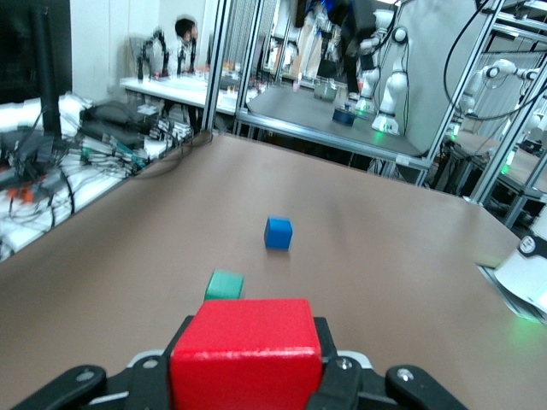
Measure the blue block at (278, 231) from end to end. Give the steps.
Real size ≈ 6.8 cm
Endpoints: (276, 249), (280, 218)
Size in the image = √((280 - 276)² + (249 - 218)²) = 31 px
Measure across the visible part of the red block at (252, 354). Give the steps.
Real size ≈ 4.8 cm
Endpoints: (172, 354), (320, 354)
Size in the image = 320 - 172 = 148 px
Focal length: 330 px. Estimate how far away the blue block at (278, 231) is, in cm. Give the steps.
Distance from the camera = focal length · real size / size in the image = 330 · 6.8 / 31 = 72.4 cm
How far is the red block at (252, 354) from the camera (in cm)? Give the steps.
Distance from the camera = focal length · real size / size in the image = 330 · 4.8 / 148 = 10.7 cm
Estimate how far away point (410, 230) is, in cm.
98.4
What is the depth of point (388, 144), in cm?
219.4
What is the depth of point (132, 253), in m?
0.590
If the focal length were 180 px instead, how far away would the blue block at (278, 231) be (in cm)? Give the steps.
Distance from the camera = focal length · real size / size in the image = 180 · 6.8 / 31 = 39.5 cm
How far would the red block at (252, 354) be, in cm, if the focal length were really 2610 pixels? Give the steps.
Distance from the camera = focal length · real size / size in the image = 2610 · 4.8 / 148 = 84.6 cm
